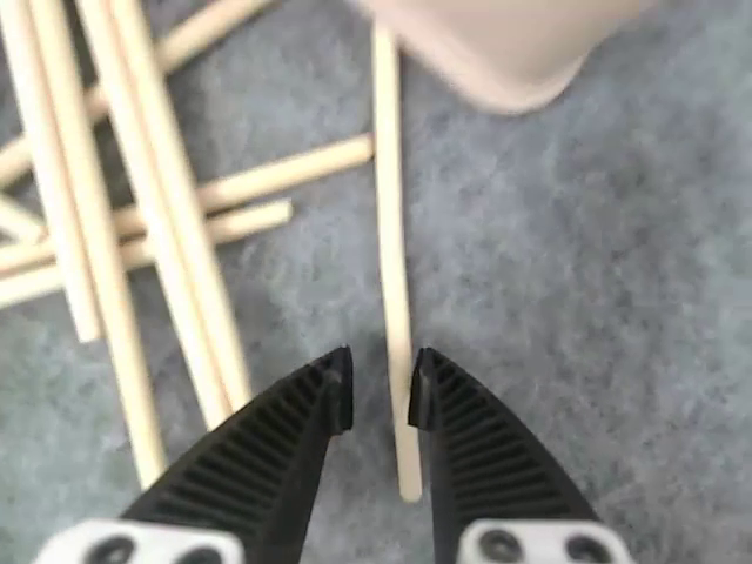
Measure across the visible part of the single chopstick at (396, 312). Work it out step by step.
Real size ≈ 11.6 cm
Endpoints: (382, 28), (407, 502)
Size in the image = √((407 − 382)² + (502 − 28)²) = 475 px
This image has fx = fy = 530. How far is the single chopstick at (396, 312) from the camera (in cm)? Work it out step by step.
Distance = focal length × real size / size in the image = 530 × 11.6 / 475 = 12.9 cm
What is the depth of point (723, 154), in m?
0.15
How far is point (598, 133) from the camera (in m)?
0.14
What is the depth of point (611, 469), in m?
0.14
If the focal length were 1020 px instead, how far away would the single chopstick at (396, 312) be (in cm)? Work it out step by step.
Distance = focal length × real size / size in the image = 1020 × 11.6 / 475 = 24.9 cm
